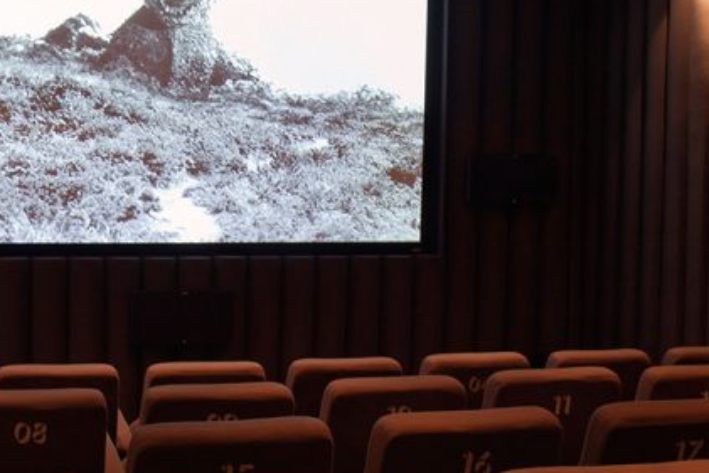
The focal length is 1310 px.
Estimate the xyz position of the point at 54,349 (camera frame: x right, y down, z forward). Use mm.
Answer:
(-1850, 701, 7982)

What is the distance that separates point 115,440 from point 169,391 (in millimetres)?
1246

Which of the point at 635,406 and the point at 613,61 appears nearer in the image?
the point at 635,406

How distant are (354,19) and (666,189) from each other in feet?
7.60

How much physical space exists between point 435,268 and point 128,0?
109 inches

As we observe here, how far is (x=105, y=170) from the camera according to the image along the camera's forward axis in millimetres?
8128

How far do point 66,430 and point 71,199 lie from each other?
4467mm

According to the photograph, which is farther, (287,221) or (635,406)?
(287,221)

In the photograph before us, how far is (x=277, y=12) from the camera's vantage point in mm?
8528

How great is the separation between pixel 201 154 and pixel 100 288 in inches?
42.9

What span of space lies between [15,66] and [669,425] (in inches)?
214

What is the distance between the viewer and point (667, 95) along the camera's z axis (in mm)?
8780

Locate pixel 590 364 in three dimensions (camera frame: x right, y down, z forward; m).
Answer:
(0.92, 0.50, 5.38)

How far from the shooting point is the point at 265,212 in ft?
28.2

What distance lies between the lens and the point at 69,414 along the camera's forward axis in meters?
3.73

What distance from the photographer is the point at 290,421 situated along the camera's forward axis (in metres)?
3.17

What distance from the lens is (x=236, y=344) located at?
8.50m

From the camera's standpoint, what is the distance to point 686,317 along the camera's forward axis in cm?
869

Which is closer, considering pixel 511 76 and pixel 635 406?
pixel 635 406

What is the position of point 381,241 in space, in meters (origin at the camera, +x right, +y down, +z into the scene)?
(0.17, 0.03, 8.97)

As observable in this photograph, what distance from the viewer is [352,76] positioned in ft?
28.8
